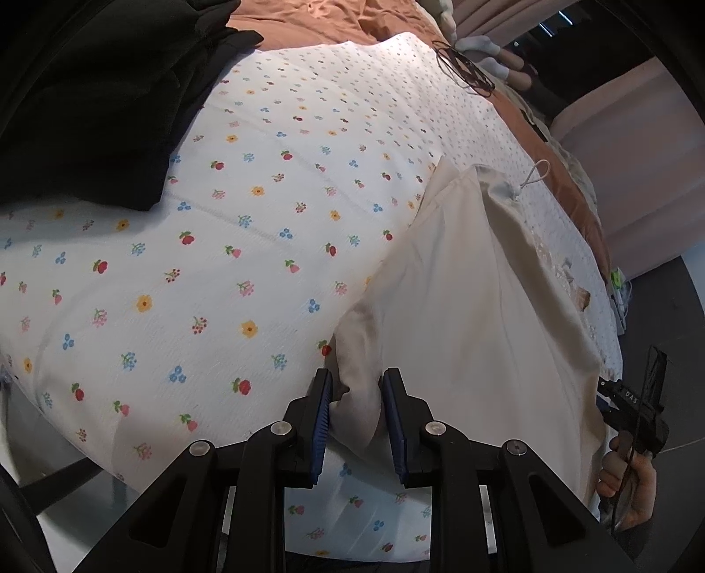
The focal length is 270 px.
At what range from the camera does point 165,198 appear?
10.4 centimetres

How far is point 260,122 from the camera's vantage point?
0.495ft

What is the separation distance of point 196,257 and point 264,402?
0.071 meters

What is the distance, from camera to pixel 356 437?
0.104 m

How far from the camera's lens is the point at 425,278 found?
0.172 metres

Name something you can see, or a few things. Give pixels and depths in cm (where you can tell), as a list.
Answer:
- tangled black cord (463, 66)
- bedspread (220, 264): 11.1 cm
- orange blanket (308, 22)

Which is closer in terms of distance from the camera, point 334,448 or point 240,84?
point 334,448

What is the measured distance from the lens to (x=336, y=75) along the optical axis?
0.813ft

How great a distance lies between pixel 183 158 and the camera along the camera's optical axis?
0.115m

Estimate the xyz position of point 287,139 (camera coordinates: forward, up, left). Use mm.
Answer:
(156, 114, 44)

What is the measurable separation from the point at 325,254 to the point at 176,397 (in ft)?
0.333

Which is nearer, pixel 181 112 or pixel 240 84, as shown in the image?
pixel 181 112

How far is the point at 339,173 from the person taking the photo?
0.167 metres

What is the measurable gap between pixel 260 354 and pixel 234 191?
87 millimetres

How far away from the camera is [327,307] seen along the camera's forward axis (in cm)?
13.4

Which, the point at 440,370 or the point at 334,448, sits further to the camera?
the point at 440,370

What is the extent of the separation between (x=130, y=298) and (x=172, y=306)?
0.067 feet

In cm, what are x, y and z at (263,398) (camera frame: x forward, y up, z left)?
(10.4, -3.9, 3.7)
